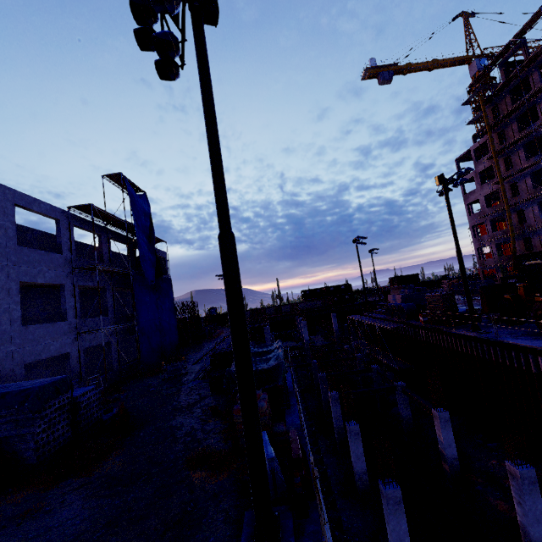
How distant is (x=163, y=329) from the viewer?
25000 mm

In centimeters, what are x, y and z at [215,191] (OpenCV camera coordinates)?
(-110, -158, 539)

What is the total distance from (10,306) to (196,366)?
39.3 ft

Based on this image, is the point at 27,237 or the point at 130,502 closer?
the point at 130,502

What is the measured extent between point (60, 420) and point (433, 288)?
8329cm

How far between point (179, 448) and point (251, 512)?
4367mm

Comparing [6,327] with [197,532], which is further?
[6,327]

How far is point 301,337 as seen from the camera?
40469mm

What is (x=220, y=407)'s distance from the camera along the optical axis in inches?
460

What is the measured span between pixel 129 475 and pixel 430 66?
259 ft

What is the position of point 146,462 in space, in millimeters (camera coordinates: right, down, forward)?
(-3907, 6000, 8477)

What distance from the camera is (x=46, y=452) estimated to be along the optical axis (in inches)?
346

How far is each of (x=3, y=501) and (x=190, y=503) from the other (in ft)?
18.4

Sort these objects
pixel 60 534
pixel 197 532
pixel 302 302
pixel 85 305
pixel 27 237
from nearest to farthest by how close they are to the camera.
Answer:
pixel 197 532 → pixel 60 534 → pixel 27 237 → pixel 85 305 → pixel 302 302

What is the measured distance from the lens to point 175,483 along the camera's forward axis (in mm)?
7090

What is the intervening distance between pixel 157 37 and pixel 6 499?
41.1 ft

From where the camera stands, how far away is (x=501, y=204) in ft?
136

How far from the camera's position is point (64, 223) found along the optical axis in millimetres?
16969

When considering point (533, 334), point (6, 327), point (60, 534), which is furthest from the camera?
point (533, 334)

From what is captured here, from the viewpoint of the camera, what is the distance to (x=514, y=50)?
35969 mm

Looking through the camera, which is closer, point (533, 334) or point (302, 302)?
point (533, 334)

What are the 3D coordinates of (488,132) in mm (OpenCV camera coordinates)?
(31236, -19911, 38969)

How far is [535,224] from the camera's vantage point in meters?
36.6
